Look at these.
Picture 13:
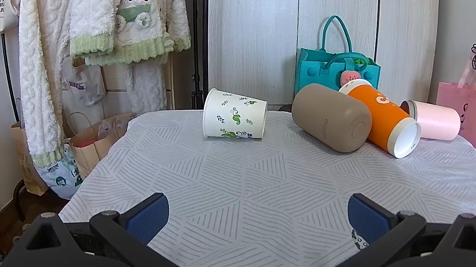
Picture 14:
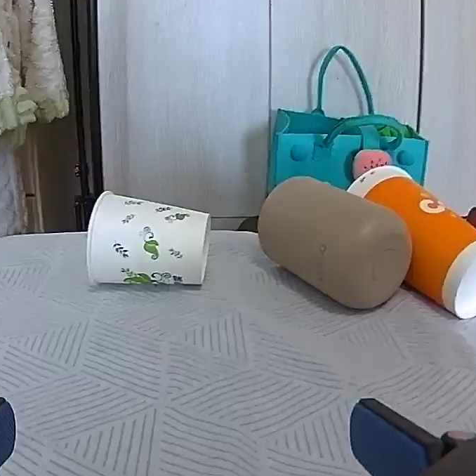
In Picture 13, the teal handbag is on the right.
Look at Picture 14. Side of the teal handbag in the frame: right.
